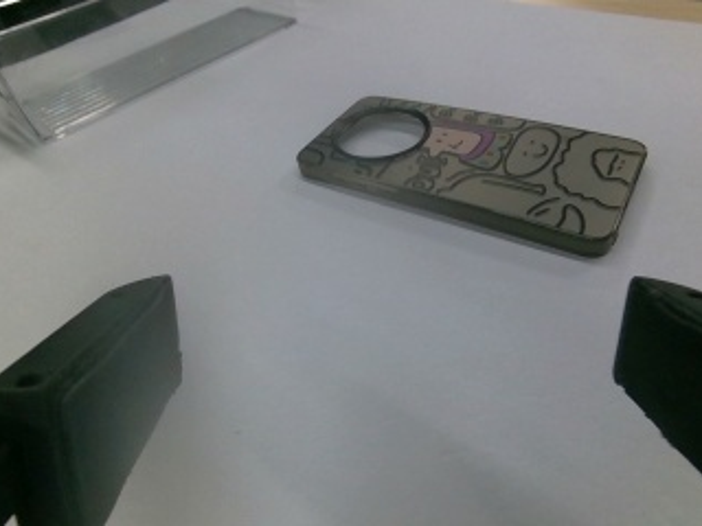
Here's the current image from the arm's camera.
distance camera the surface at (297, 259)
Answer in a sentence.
The surface at (297, 259) has a depth from the camera of 221 millimeters.
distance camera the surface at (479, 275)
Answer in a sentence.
The surface at (479, 275) has a depth from the camera of 199 millimeters.
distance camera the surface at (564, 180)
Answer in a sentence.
The surface at (564, 180) has a depth from the camera of 217 millimeters.
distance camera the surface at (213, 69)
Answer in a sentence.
The surface at (213, 69) has a depth from the camera of 397 millimeters.
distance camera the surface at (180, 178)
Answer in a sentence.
The surface at (180, 178) has a depth from the camera of 285 millimeters.
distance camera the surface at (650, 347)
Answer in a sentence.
The surface at (650, 347) has a depth from the camera of 85 millimeters.
